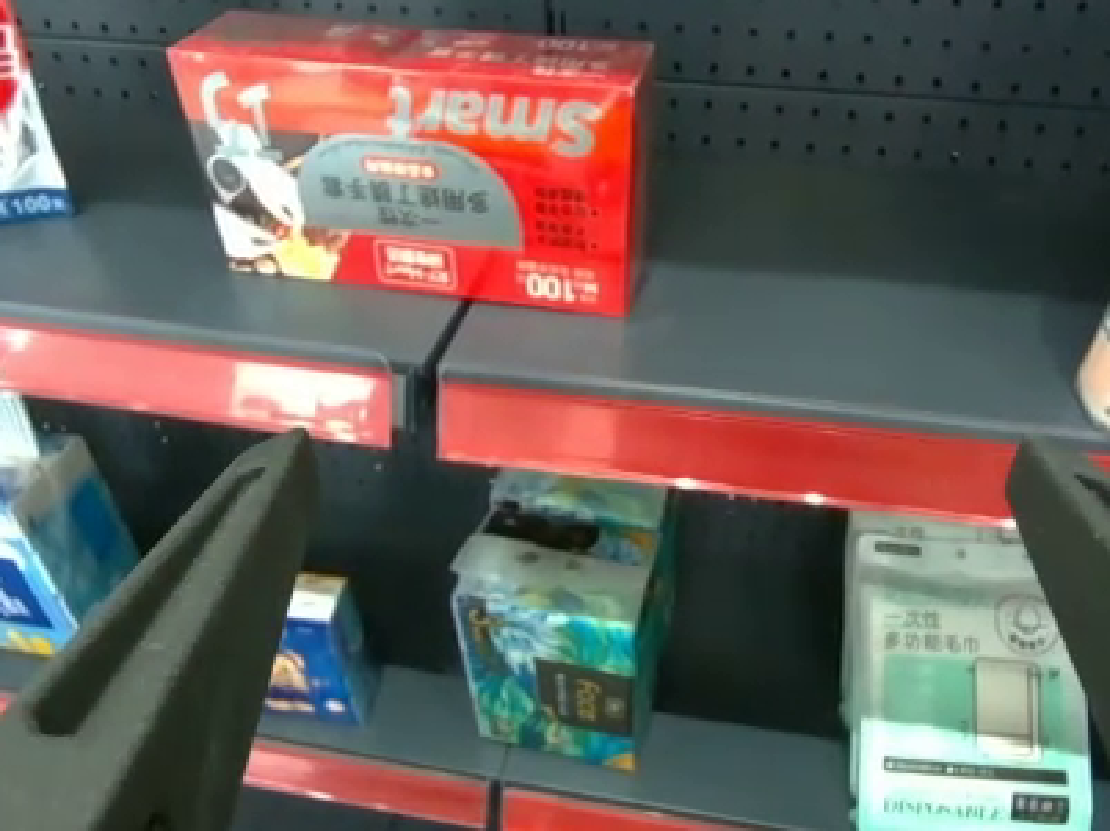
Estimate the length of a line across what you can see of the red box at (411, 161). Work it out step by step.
True size ≈ 22.9 cm
Endpoints: (198, 145), (641, 180)
Apparent size = √((641 - 198)² + (180 - 145)²) = 444 px
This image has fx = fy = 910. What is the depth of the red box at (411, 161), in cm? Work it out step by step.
Depth = focal length · true size / apparent size = 910 · 22.9 / 444 = 46.9 cm
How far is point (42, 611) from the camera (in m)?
0.71
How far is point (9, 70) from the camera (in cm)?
50.8
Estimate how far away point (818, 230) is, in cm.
56.3
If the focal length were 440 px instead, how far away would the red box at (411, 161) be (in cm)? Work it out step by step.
Depth = focal length · true size / apparent size = 440 · 22.9 / 444 = 22.7 cm
